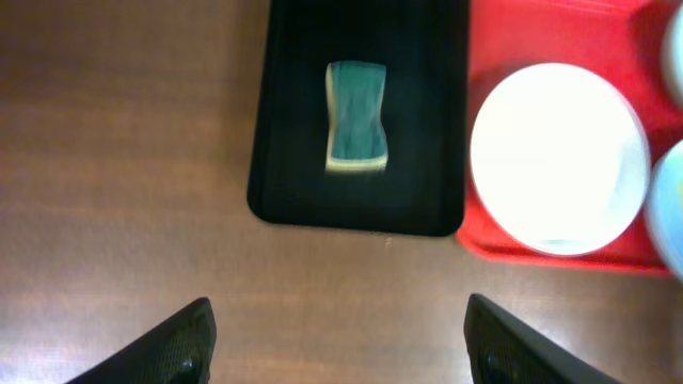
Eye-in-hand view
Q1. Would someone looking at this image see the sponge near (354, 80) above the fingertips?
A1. Yes.

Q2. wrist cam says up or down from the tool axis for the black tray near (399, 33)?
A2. Up.

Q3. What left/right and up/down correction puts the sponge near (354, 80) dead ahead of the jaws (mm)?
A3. 11 mm right, 26 mm up.

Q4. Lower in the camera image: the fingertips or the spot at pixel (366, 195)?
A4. The fingertips.

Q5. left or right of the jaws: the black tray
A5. Right.

